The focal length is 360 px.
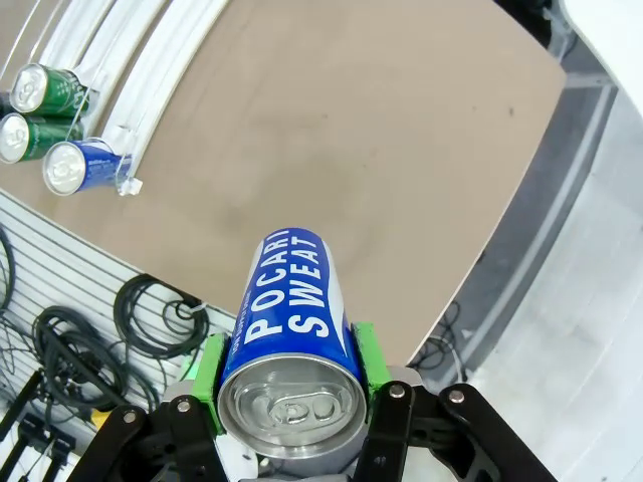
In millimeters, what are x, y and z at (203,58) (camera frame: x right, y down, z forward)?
(-147, -237, 395)

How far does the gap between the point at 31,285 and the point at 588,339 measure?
177.4 centimetres

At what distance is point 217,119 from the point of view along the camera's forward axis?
1.377 ft

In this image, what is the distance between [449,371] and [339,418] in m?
1.799

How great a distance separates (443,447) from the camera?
0.091 meters

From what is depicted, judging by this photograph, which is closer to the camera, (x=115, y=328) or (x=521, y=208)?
(x=115, y=328)

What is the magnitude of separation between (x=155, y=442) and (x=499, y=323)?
185.4 cm

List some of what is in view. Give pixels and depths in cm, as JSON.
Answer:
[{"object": "can", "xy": [292, 321], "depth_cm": 11.8}]

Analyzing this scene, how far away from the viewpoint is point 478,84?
0.455 m

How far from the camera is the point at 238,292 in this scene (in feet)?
1.599

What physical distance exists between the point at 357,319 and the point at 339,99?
0.307 metres

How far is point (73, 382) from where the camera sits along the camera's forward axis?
1.976 feet

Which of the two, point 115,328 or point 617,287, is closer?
point 115,328

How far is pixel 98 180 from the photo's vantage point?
0.328 metres

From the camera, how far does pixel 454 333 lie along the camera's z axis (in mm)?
1676

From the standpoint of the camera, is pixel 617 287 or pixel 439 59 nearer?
pixel 439 59

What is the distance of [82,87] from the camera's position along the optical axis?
0.328 metres

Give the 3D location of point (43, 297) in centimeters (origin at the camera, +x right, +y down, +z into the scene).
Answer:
(-56.3, 9.8, 58.1)
